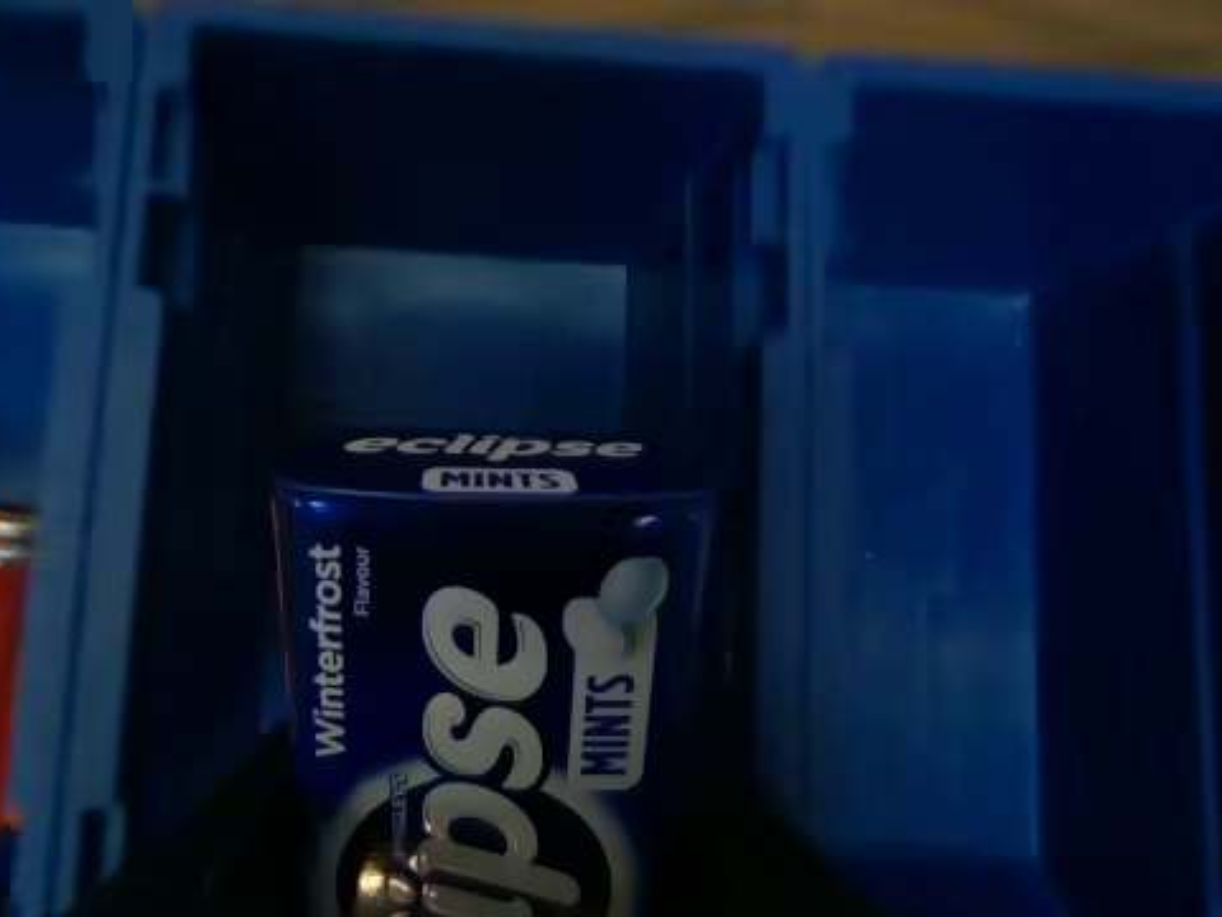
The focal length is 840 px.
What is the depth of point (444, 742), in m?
0.069
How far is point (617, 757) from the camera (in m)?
0.070
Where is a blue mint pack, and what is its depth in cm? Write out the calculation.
Location: (490, 556)
Opposite edges: (288, 675), (691, 675)
Apparent size = 691 - 288 = 403 px
Actual size ~ 3.4 cm
Distance from the camera = focal length * actual size / apparent size = 840 * 3.4 / 403 = 7.1 cm
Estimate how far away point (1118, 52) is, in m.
0.224
